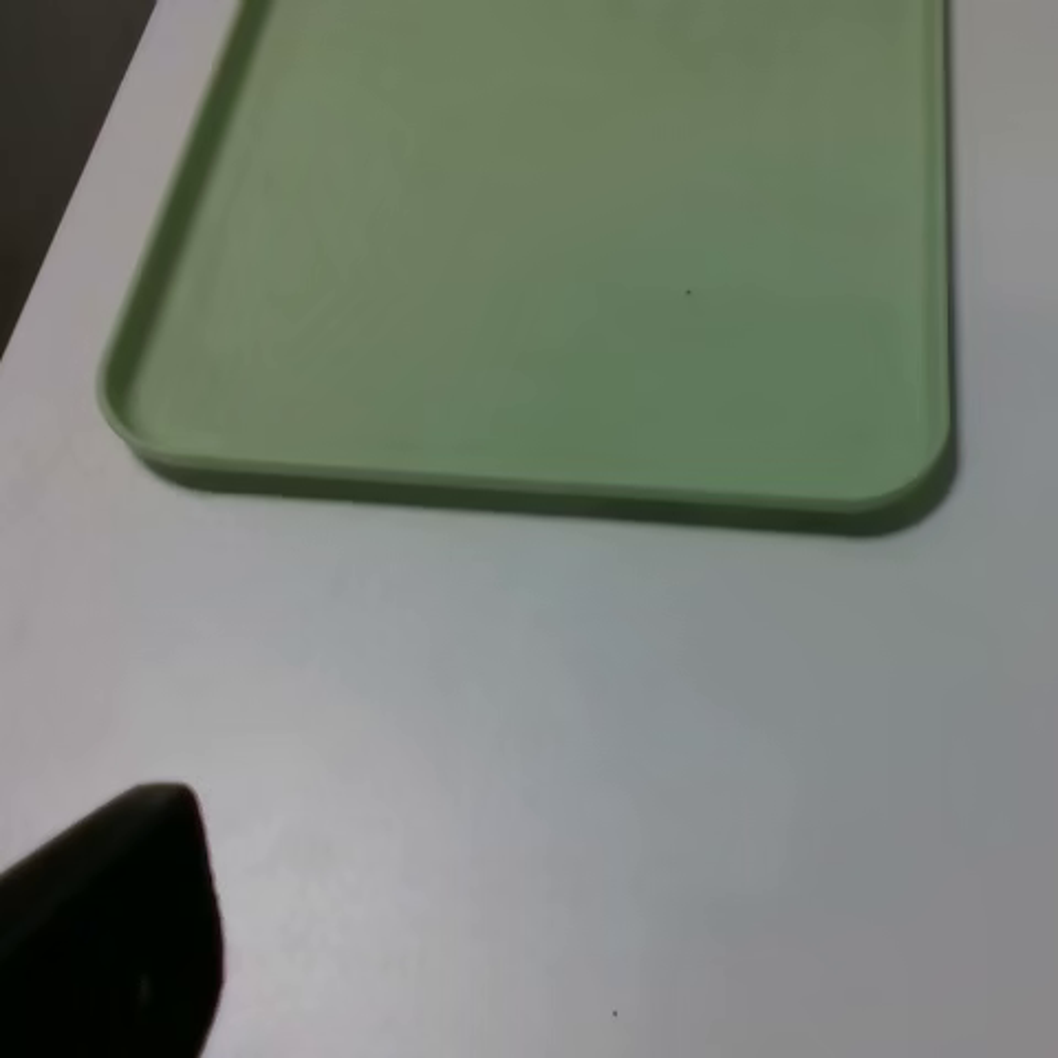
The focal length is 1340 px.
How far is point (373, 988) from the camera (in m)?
0.345
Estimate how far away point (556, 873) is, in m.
0.361
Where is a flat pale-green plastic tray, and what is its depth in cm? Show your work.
Location: (552, 263)
Edges: (142, 267), (951, 267)
Apparent span = 951 - 142 = 809 px
Actual span ~ 27.6 cm
Distance = focal length * actual span / apparent span = 1340 * 27.6 / 809 = 45.7 cm
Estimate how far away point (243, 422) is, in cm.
43.4
